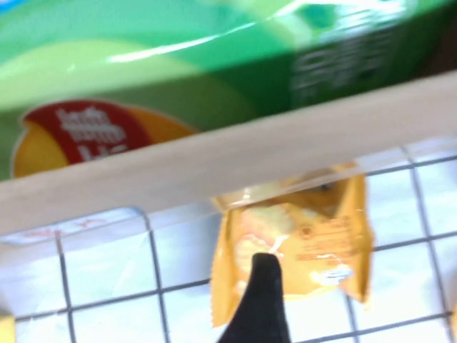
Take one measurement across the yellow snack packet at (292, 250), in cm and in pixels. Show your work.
True span ~ 8.2 cm
Edges: (214, 263), (372, 237)
Span in the image = sqrt((372 - 214)**2 + (263 - 237)**2) = 160 px
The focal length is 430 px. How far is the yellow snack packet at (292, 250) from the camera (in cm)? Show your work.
Depth = focal length * true span / span in the image = 430 * 8.2 / 160 = 22.0 cm
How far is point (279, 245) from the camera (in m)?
0.21
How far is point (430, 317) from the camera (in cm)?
22.9
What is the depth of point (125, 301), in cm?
24.0
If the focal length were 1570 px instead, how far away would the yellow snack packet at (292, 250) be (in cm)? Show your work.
Depth = focal length * true span / span in the image = 1570 * 8.2 / 160 = 80.5 cm
